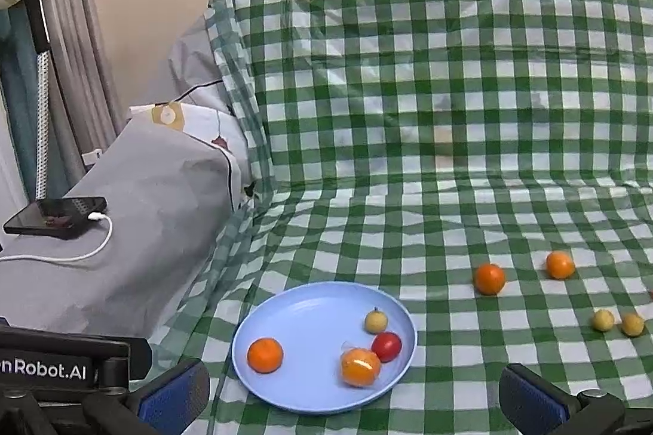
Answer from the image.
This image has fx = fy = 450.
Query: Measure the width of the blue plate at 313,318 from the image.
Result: Best guess: 193 millimetres.
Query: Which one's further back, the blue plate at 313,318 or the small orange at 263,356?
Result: The blue plate is more distant.
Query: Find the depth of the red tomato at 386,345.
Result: The red tomato at 386,345 sits about 449 millimetres away.
